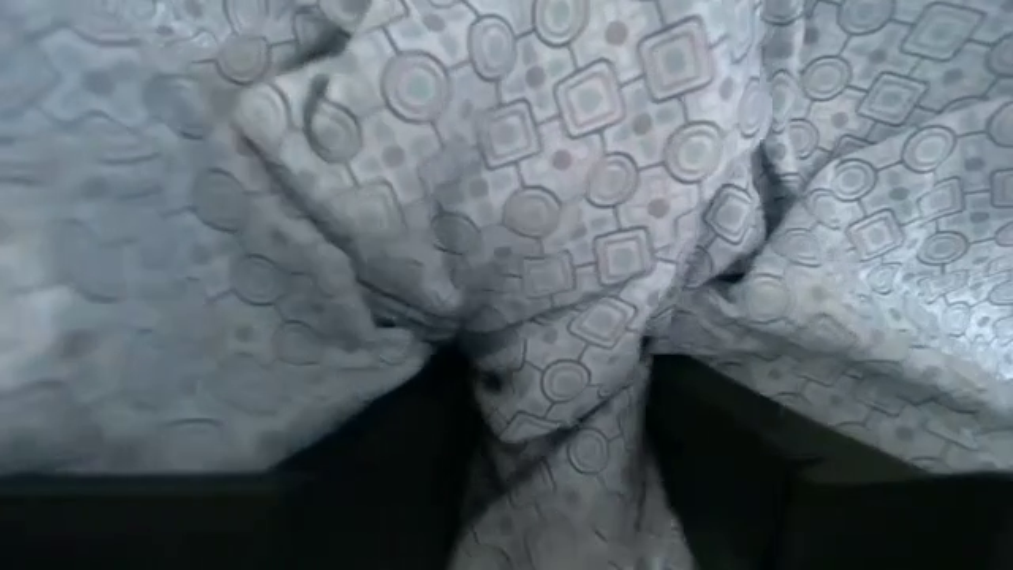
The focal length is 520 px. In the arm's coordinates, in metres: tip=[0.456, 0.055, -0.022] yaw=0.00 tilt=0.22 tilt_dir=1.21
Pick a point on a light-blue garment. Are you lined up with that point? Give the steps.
Light-blue garment: at (546, 179)
Going straight down, the gripper lands at: (552, 375)
Gap right in the picture ≈ -0.006 m
Gap up in the picture ≈ 0.039 m
Picture right, in the arm's axes = (cos(yaw), sin(yaw)) = (cos(0.00), sin(0.00)) = (1.000, 0.000)
Picture up, in the arm's axes = (-sin(yaw), cos(yaw)) = (0.000, 1.000)
Move = gap right × picture right + gap up × picture up = -0.006 × (1.000, 0.000) + 0.039 × (0.000, 1.000) = (-0.006, 0.039) m
Goal = tip + move = (0.456, 0.055) + (-0.006, 0.039) = (0.450, 0.094) m
Length of the move = √((-0.006)² + 0.039²) = 0.039 m
Lined up (within 0.02 m)? 0.039 ≥ 0.02, so no
